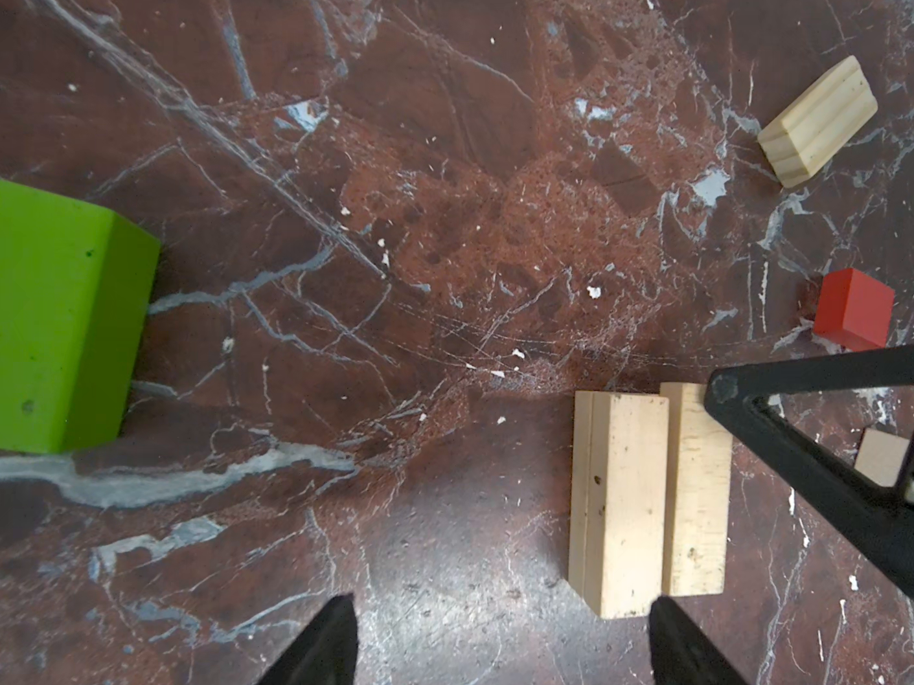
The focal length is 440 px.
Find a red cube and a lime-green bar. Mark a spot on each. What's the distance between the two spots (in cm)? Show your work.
Red cube: pixel (857, 300), depth ~ 21.1 cm
Lime-green bar: pixel (50, 265), depth ~ 11.1 cm
Offset across the image ~ 28.6 cm
Depth offset = 21.1 - 11.1 = 10.0 cm
Distance = sqrt(offset across the image**2 + depth offset**2) = sqrt(28.6**2 + 10.0**2) = 30.3 cm
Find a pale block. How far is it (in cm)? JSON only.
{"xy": [698, 440], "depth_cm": 16.5}
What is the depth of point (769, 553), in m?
0.213
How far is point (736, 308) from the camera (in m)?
0.208
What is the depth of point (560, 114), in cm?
18.2
